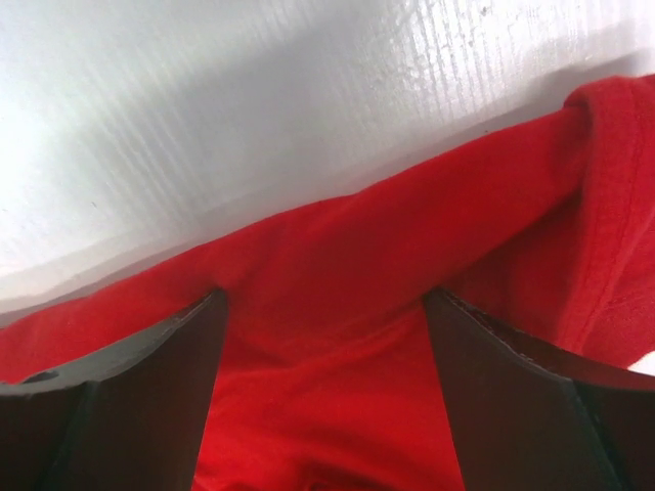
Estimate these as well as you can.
The off-center distance of the red cloth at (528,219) from the gripper centerline is 6 cm right.
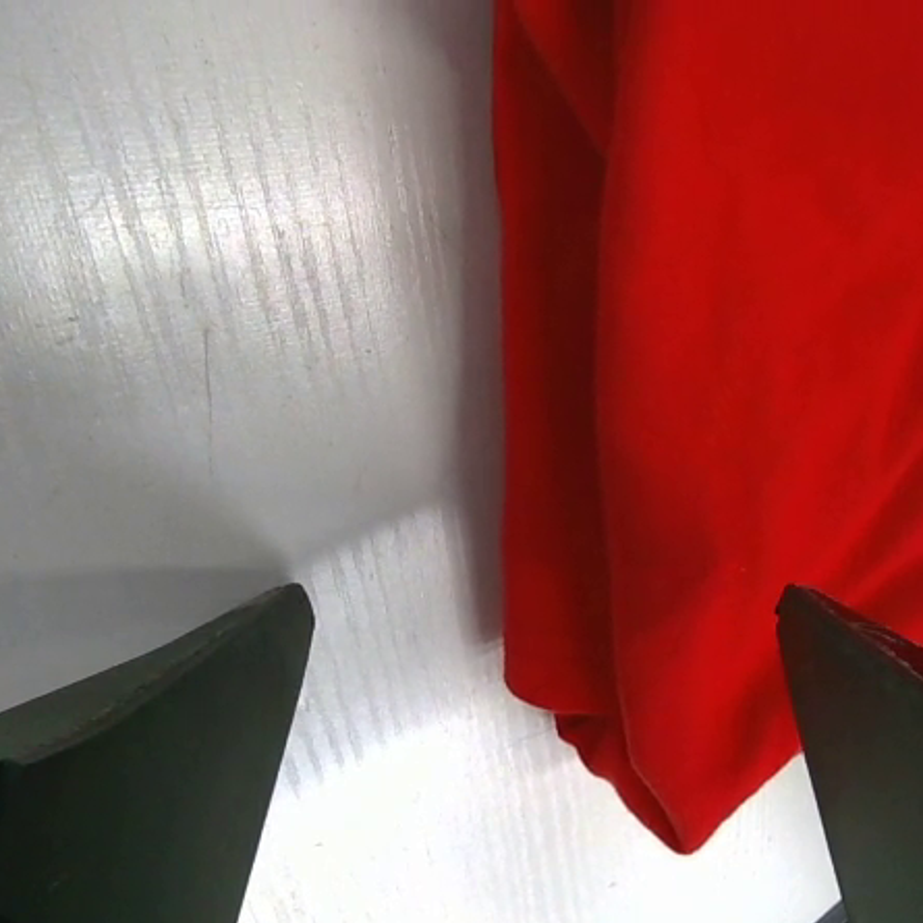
The off-center distance of the red cloth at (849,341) from the gripper centerline is 6 cm right.
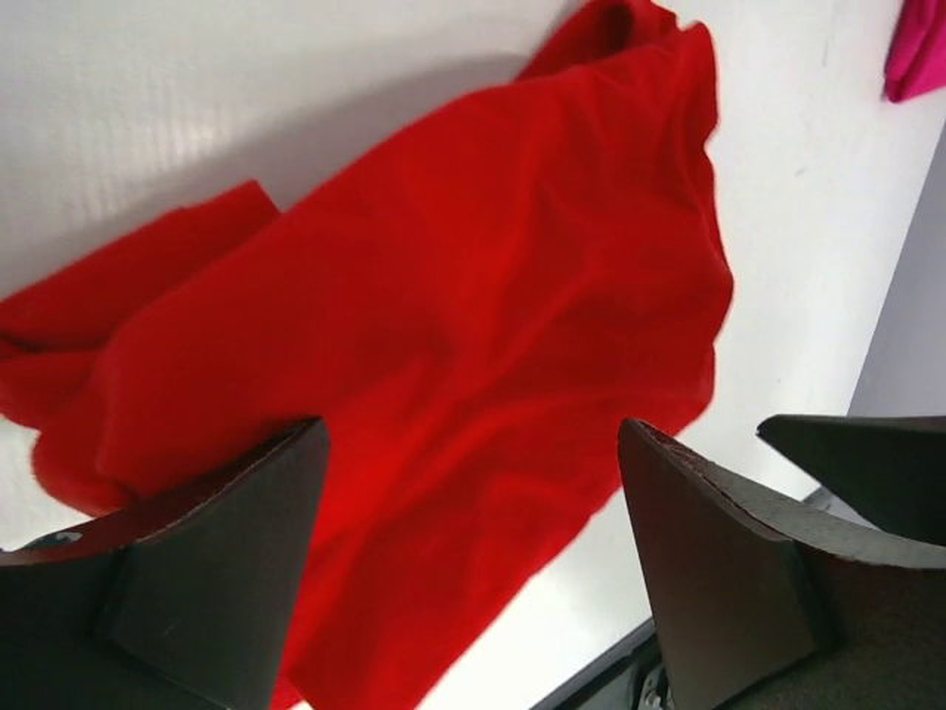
The off-center distance of the red cloth at (507,284) from the gripper centerline is 1 cm right.
